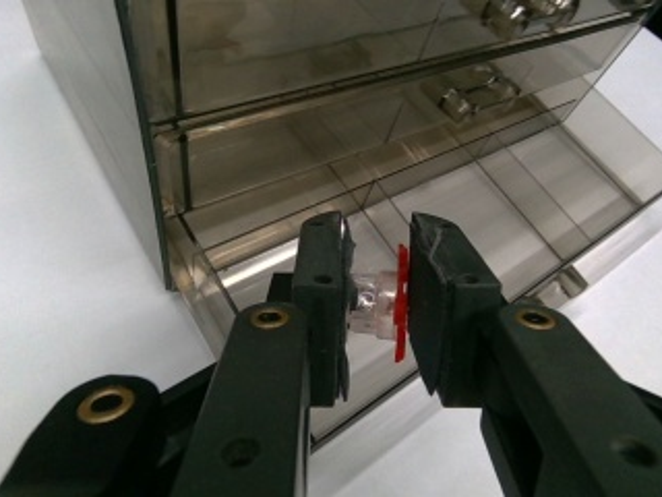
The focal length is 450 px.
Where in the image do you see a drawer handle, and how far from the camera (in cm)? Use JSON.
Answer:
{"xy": [572, 280], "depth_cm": 16.8}

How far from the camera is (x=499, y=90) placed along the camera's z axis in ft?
0.531

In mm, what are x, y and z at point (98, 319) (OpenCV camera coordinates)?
(-73, 22, 143)

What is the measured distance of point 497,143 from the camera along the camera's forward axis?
0.716 ft

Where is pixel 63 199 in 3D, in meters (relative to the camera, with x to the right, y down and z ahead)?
(-0.096, -0.017, 0.163)

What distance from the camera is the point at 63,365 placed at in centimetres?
13.4

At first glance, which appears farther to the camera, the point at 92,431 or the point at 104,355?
the point at 104,355

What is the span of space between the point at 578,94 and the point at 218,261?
194 millimetres

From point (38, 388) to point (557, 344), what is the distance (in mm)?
136

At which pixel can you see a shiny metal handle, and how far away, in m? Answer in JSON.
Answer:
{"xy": [466, 98], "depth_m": 0.151}

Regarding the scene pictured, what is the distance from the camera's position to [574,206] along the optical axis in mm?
219

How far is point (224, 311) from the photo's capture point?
12.7 cm

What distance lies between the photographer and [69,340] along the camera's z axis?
0.138m

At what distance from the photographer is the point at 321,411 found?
14.1 centimetres

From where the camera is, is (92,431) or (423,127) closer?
(92,431)

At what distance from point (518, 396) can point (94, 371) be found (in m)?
0.122

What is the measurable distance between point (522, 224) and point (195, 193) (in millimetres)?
149

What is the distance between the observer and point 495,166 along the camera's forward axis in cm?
22.0

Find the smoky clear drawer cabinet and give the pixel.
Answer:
(249, 63)

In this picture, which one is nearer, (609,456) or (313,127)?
(609,456)
